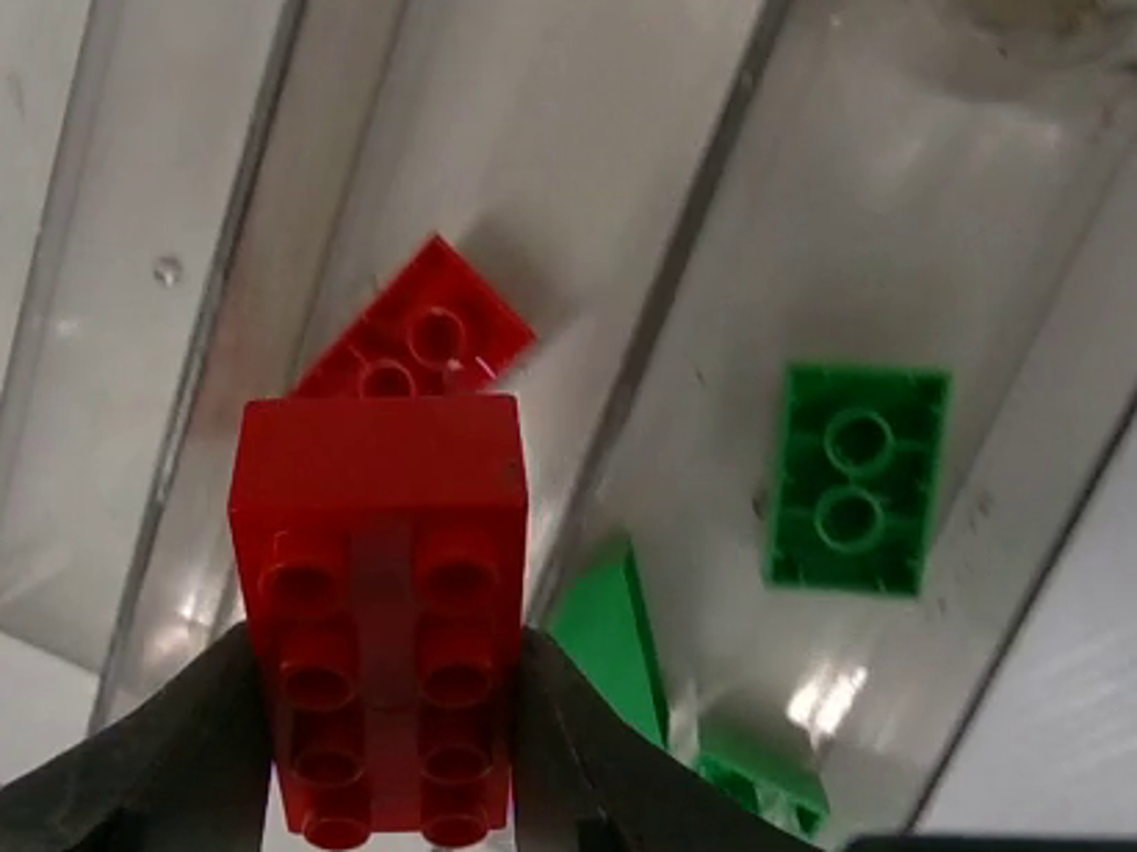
Report the depth value at the green brick at column 856, row 479. A rough figure will do. Tell me briefly.
=> It's roughly 22 cm from the lens.
Report the depth value at the red studded plastic brick at column 374, row 507. A rough figure will do. Tell me briefly.
=> It's roughly 12 cm from the lens.
What's the actual width across the green brick at column 856, row 479? A rough figure will do. Tell me briefly.
=> Looks like 3 cm.
The green brick at column 856, row 479, length end to end? A rough figure will do. Tell me briefly.
=> About 5 cm, I think.
